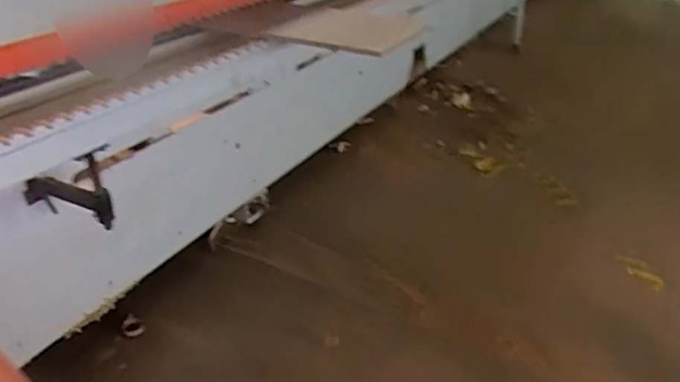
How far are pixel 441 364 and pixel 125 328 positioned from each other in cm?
104.7

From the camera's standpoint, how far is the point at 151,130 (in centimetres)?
180.2

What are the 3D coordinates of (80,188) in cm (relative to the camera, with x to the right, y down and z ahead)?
(-65.2, -0.7, 143.8)

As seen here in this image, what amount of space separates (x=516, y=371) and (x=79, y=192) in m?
1.42

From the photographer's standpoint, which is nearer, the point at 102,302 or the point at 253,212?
the point at 102,302

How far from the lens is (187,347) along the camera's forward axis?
1910 mm

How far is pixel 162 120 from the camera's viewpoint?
177.9 centimetres

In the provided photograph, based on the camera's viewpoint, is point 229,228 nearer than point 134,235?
No

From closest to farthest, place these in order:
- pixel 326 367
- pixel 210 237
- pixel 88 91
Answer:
pixel 88 91 → pixel 326 367 → pixel 210 237

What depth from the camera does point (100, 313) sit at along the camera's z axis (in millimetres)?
1880

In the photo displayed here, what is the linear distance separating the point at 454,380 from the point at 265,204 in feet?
4.16

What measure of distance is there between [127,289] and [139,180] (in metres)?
0.38

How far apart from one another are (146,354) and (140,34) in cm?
101.5

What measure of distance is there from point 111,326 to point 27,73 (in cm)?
89.6

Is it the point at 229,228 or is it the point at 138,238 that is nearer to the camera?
the point at 138,238

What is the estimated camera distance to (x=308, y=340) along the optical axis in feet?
6.45

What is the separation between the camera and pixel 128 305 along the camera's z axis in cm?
196.6

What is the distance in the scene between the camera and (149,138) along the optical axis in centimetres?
185.1

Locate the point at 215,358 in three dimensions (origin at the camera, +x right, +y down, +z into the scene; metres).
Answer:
(-0.412, 0.554, 1.888)

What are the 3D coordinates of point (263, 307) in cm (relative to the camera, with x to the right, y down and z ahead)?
(-27.9, 42.6, 209.1)

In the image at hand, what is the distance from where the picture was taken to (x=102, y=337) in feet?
6.12

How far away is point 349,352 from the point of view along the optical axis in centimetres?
186.3

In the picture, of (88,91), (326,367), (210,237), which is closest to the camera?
(88,91)
